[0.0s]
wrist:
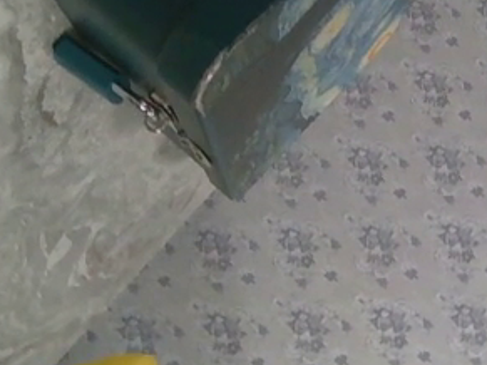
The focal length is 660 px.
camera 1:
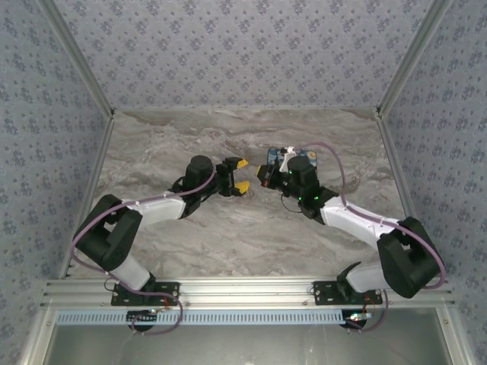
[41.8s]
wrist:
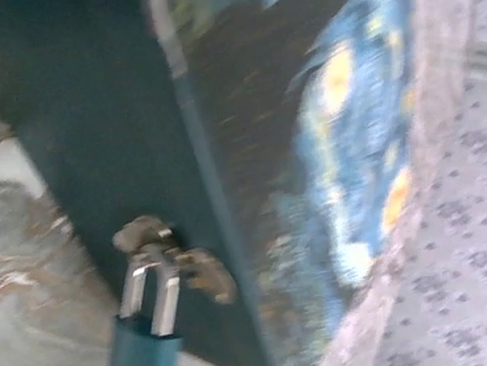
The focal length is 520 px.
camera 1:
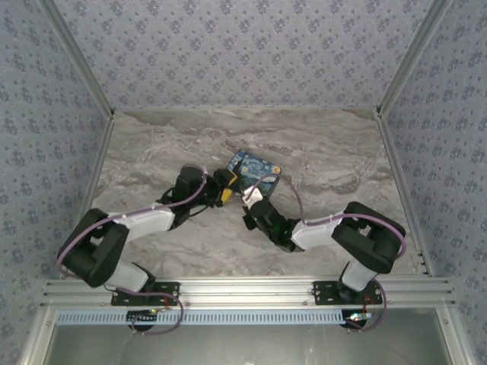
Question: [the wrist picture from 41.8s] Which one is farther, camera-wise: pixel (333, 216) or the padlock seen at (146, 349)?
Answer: Pixel (333, 216).

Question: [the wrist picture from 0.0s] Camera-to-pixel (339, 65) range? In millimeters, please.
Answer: Approx. 287 mm.

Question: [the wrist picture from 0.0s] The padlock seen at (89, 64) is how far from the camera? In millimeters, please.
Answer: Approx. 253 mm.

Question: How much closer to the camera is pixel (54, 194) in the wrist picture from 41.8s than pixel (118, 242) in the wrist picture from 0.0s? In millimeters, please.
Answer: 344 mm.

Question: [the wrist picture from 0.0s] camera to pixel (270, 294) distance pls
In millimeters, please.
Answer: Approx. 708 mm.

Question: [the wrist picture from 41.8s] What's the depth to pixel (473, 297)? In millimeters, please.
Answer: Approx. 679 mm.

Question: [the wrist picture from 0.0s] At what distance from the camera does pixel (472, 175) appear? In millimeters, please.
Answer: Approx. 699 mm.

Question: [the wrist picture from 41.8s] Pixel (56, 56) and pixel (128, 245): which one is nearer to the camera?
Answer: Pixel (56, 56).

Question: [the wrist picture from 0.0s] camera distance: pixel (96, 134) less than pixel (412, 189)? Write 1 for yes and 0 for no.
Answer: 1

